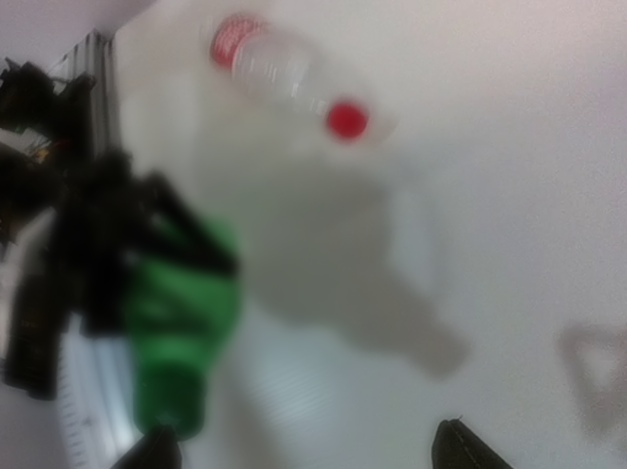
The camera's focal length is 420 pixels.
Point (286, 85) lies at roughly 38 cm from the camera.
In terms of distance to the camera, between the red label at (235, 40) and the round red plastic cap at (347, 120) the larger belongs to the red label.
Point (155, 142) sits 45 cm from the camera.
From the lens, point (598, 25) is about 30 cm away.
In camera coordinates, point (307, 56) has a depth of 39 cm.
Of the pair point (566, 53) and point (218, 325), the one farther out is point (566, 53).
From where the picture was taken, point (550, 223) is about 28 cm away.
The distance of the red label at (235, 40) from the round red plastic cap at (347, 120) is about 15 cm.
